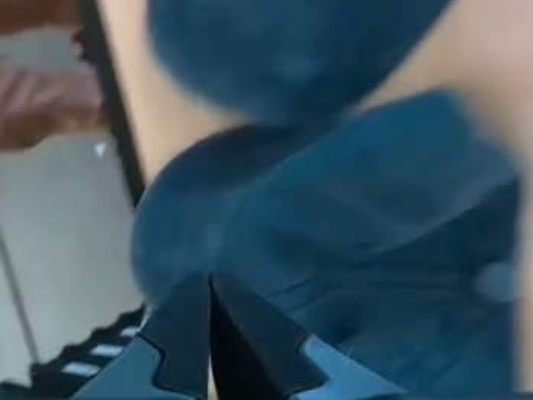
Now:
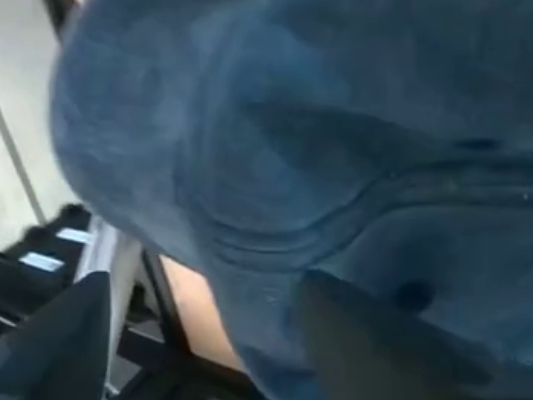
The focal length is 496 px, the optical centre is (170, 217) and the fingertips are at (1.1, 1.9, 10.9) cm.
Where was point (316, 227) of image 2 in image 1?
[287, 291]
